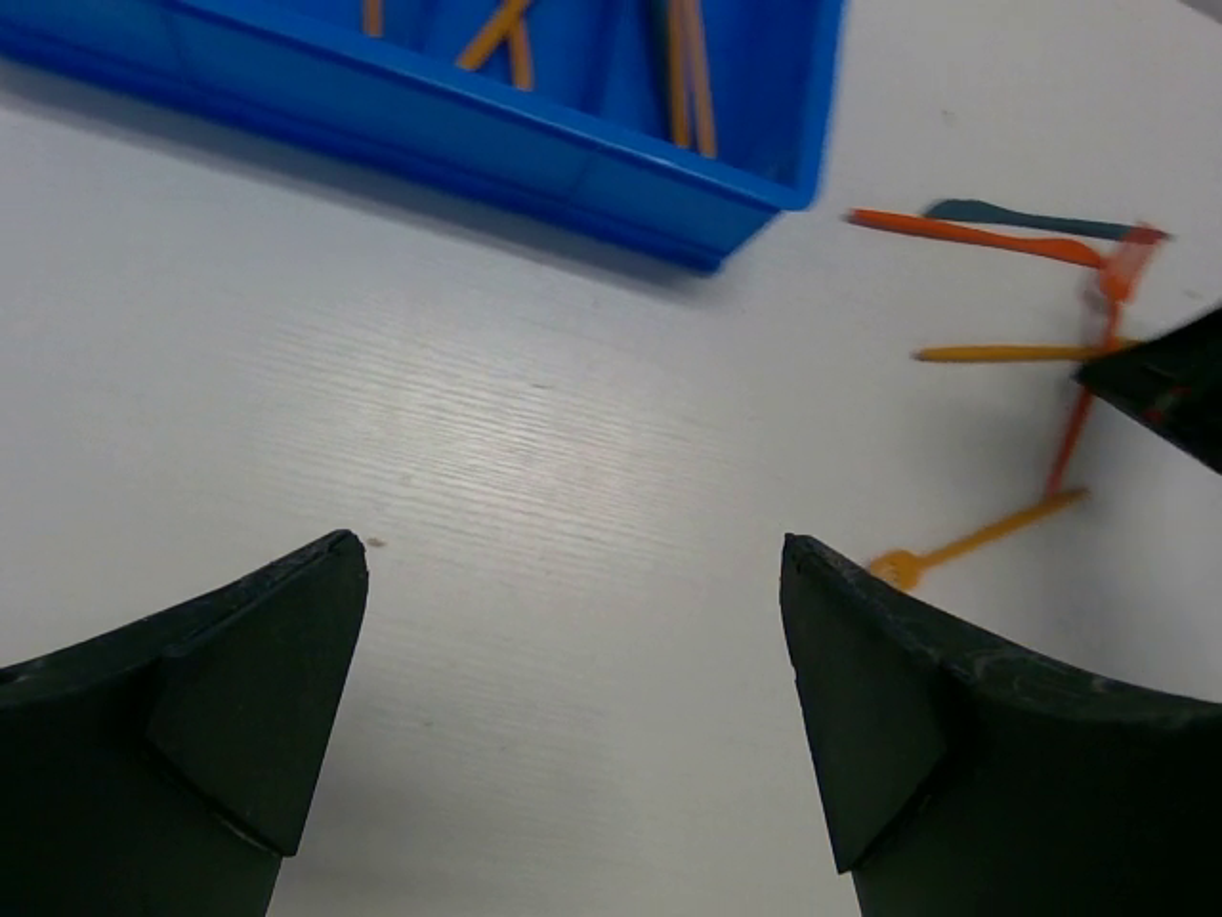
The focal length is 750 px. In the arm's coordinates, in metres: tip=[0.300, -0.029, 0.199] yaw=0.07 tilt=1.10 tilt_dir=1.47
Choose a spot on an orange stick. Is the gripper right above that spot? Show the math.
Orange stick: pixel (1062, 249)
Going straight down, the gripper lands at: (446, 581)
Gap right in the picture ≈ 0.359 m
Gap up in the picture ≈ 0.206 m
Picture right, in the arm's axes = (cos(yaw), sin(yaw)) = (cos(0.07), sin(0.07)) = (0.998, 0.070)
Picture up, in the arm's axes = (-sin(yaw), cos(yaw)) = (-0.070, 0.998)
Move = gap right × picture right + gap up × picture up = 0.359 × (0.998, 0.070) + 0.206 × (-0.070, 0.998) = (0.344, 0.231) m
New position = tip + move = (0.300, -0.029) + (0.344, 0.231) = (0.644, 0.202) m
Distance to move = √(0.344² + 0.231²) = 0.414 m
Lined up (within 0.02 m)? 0.414 ≥ 0.02, so no
